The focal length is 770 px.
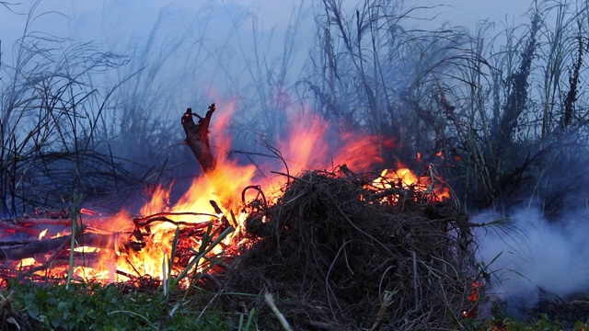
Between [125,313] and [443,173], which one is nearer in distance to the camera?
[125,313]

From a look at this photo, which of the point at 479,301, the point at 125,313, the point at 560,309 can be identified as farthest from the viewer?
the point at 560,309

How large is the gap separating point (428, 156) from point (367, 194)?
2671 mm

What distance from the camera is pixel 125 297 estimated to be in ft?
14.0

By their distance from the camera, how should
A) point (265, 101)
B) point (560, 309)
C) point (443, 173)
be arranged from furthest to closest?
point (265, 101), point (443, 173), point (560, 309)

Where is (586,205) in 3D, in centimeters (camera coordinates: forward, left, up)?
(712, -271, -37)

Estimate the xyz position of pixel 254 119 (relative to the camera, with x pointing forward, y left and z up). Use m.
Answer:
(9.36, 0.49, 0.56)

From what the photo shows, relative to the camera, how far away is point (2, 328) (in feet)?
10.2

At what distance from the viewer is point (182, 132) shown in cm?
924

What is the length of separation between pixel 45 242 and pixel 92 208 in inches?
78.9

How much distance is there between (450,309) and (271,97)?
5276 millimetres

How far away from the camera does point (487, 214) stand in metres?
7.26

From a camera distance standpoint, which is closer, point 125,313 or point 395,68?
point 125,313

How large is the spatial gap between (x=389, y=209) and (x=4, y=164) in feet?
14.1

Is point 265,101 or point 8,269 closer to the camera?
point 8,269

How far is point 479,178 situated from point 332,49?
2300mm

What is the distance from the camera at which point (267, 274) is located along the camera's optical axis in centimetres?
498

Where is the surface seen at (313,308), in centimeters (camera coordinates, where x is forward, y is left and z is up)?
(458, -11, -85)

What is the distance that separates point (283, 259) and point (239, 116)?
4.56 m

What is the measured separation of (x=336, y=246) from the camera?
16.6 ft

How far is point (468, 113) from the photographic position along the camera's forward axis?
816cm

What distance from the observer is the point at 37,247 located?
5.57 meters

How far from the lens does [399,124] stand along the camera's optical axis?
8234 mm
